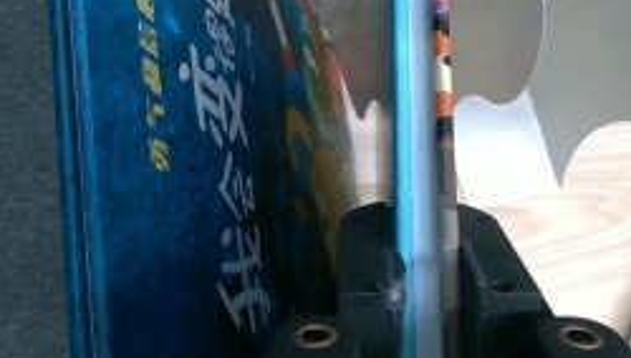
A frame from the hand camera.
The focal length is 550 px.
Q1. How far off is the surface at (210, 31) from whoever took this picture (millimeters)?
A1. I'd say 180 mm.

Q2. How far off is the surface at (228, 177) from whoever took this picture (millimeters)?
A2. I'd say 168 mm.

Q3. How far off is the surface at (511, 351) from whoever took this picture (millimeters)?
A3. I'd say 75 mm.

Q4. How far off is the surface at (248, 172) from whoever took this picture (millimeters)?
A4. I'd say 183 mm.

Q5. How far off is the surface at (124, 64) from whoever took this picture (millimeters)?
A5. I'd say 127 mm.

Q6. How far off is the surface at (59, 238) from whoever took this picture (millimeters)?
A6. I'd say 961 mm.

